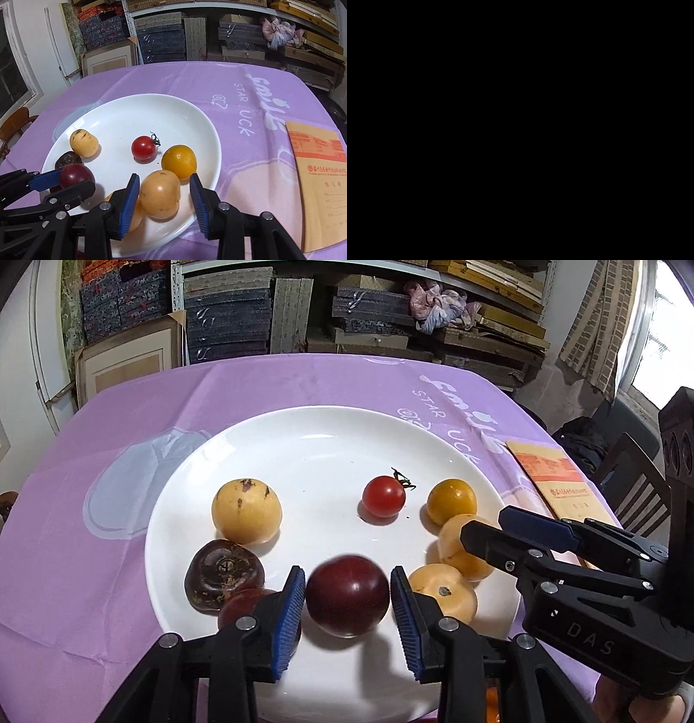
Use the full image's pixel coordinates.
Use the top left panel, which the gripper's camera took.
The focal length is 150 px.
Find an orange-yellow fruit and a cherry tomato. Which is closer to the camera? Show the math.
Orange-yellow fruit: at (179, 161), depth ≈ 14.6 cm
Cherry tomato: at (143, 147), depth ≈ 18.0 cm
Comparison: 14.6 < 18.0
Closer: orange-yellow fruit
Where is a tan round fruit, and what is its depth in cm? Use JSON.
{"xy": [159, 197], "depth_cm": 11.5}
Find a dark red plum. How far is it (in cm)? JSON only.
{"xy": [76, 177], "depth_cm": 13.1}
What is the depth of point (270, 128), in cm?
19.8
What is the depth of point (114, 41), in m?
1.11
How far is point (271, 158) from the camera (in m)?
0.17
